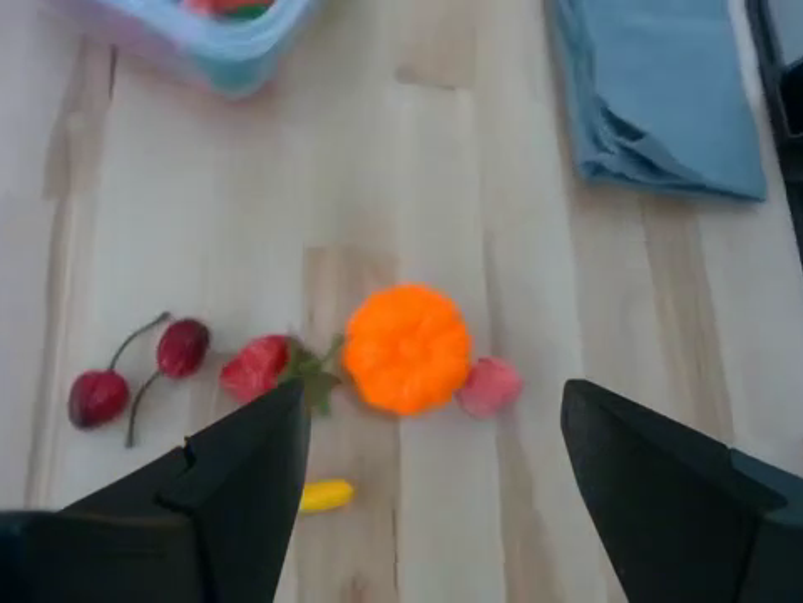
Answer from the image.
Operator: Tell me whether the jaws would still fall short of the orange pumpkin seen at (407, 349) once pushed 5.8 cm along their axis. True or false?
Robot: True.
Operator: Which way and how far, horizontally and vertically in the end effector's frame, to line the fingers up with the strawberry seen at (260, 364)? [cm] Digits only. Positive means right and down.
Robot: (-5.9, 3.4)
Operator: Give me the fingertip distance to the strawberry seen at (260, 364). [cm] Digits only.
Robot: 11.0
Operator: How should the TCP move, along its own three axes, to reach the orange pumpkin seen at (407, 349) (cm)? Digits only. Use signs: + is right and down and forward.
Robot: (-0.4, 3.0, 9.2)
